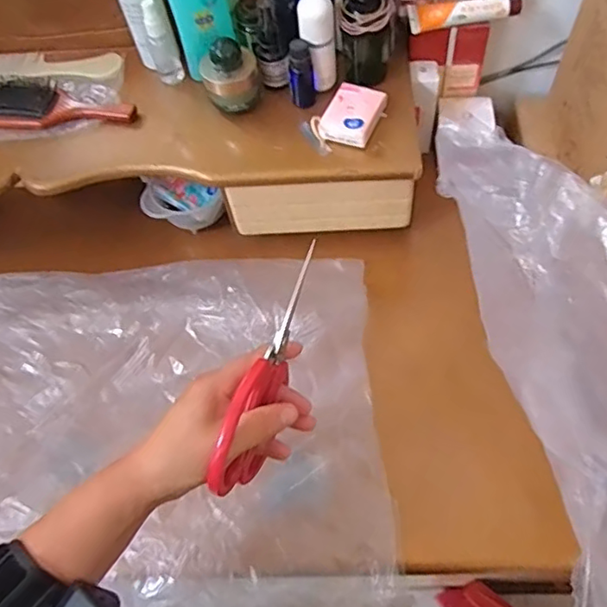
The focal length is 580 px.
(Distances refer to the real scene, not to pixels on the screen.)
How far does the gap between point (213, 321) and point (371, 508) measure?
10.46 inches

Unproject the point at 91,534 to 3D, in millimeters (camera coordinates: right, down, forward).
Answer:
(-137, 150, 391)

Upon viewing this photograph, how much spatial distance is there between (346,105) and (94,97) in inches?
12.00

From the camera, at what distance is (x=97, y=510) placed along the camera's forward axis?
1.280 feet

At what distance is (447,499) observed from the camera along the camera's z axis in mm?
562

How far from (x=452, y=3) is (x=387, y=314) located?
1.219 ft

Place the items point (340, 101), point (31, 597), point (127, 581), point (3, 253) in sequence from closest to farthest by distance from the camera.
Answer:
point (31, 597) → point (127, 581) → point (340, 101) → point (3, 253)

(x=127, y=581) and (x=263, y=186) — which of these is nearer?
(x=127, y=581)

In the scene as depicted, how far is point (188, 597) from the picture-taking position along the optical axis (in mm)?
568

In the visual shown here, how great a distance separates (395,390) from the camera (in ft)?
1.997

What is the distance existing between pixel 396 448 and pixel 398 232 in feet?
0.898

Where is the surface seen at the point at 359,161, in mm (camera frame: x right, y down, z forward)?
(62, -154, 619)

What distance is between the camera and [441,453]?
580 mm

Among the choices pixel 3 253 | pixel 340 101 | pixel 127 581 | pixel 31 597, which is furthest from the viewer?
pixel 3 253

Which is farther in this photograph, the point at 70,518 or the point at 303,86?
the point at 303,86

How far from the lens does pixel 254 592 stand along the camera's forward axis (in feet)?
1.840

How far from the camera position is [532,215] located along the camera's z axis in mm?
368

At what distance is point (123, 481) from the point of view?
0.396 meters

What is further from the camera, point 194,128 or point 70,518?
point 194,128

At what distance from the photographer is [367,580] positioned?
55.0 cm

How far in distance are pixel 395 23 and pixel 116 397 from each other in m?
0.539

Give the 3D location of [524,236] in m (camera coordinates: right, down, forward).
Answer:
(0.148, -0.045, 0.376)

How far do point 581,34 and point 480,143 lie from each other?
37.5 cm
